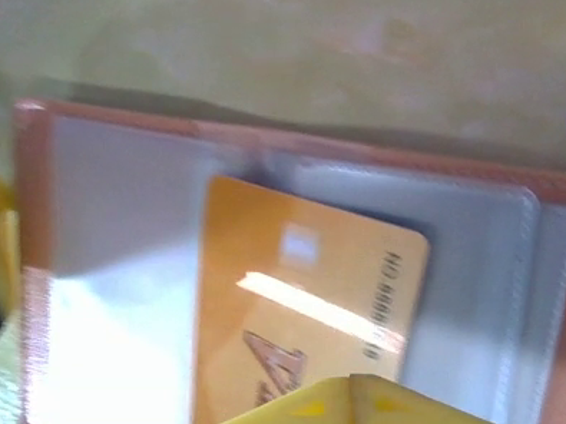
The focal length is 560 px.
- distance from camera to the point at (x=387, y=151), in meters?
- 0.124m
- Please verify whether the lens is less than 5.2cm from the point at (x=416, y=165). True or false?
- false
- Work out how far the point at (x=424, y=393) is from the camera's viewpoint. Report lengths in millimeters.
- 132mm
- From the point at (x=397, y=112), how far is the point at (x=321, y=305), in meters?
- 0.050m
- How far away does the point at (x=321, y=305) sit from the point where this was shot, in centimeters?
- 13.7cm
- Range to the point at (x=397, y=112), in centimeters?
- 12.1cm
